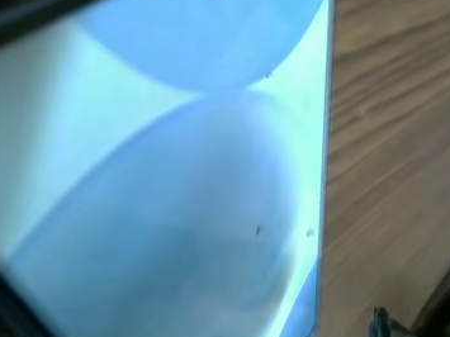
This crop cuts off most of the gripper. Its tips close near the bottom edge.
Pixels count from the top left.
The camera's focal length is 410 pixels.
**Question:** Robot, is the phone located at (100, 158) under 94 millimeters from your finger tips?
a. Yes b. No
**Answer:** a.

